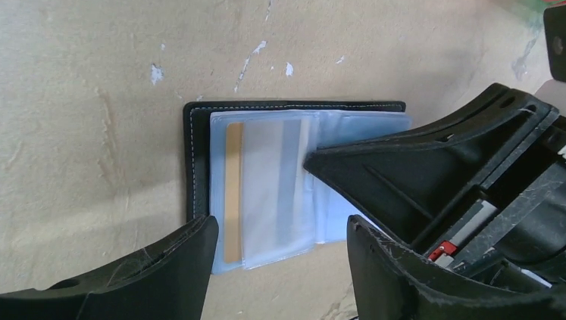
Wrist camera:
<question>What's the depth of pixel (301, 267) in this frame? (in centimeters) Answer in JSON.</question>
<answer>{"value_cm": 24.7}</answer>
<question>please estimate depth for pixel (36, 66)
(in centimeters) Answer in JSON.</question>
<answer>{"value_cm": 12.9}</answer>
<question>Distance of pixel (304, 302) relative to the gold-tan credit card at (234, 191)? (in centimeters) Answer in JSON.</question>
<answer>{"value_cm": 13.5}</answer>
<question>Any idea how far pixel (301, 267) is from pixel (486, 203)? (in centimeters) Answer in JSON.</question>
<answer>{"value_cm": 14.1}</answer>
